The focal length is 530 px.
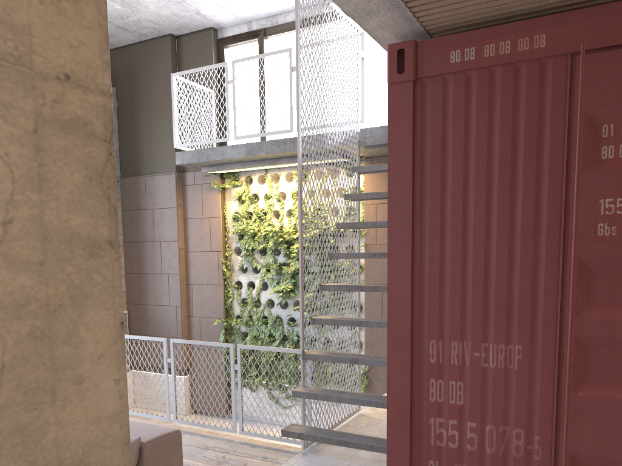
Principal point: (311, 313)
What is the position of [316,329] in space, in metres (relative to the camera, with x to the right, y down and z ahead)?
(0.05, 0.15, 4.98)

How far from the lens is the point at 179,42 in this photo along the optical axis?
7866 millimetres

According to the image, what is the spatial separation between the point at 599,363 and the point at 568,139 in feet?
4.12

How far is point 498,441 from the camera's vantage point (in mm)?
3279

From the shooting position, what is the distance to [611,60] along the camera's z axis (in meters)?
2.76

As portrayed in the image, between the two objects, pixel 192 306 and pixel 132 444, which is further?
pixel 192 306

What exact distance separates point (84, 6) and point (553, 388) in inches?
116

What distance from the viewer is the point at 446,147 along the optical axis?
10.6 ft

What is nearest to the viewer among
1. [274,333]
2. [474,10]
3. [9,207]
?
[9,207]

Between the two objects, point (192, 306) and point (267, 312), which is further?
point (192, 306)

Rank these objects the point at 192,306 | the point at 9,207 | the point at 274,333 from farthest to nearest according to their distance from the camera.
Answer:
the point at 192,306, the point at 274,333, the point at 9,207

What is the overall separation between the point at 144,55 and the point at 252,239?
331 centimetres

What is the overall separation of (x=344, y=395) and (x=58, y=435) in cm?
343

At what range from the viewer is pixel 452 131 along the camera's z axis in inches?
126

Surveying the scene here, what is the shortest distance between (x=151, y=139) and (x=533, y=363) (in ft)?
22.7

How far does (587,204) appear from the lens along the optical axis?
2884 millimetres

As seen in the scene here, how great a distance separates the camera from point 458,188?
10.6ft

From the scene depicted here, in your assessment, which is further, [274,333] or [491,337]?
[274,333]

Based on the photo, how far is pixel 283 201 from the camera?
25.0 ft

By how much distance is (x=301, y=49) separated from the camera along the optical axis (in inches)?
177

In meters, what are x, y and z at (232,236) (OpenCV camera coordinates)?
(-1.17, -1.14, 7.94)

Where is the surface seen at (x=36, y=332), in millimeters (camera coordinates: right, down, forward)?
(-537, 38, 1041)

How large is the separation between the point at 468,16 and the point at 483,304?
1665 mm
